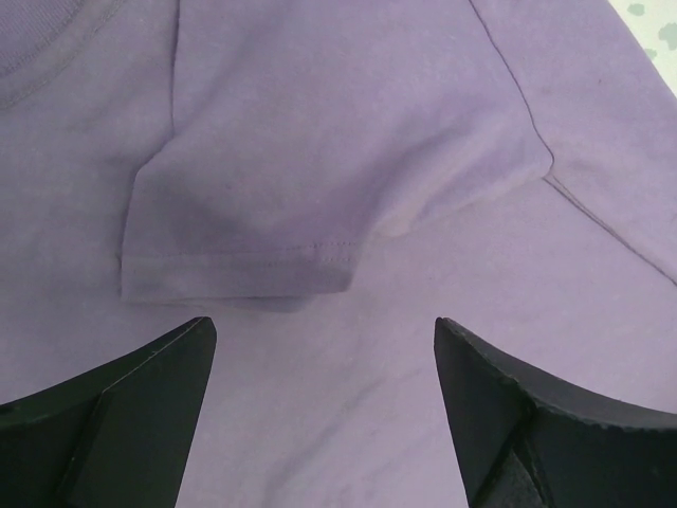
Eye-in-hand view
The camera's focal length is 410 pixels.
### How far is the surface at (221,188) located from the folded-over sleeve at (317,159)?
~44 millimeters

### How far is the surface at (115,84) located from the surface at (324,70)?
~81 millimeters

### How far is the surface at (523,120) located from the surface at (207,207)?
~176 millimeters

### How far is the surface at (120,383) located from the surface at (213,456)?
~140 millimeters

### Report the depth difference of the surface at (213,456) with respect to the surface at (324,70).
~28 millimeters

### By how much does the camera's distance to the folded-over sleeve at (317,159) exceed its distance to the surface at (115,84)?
~39 millimeters

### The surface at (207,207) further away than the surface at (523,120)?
no

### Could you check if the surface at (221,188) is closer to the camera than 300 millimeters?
yes

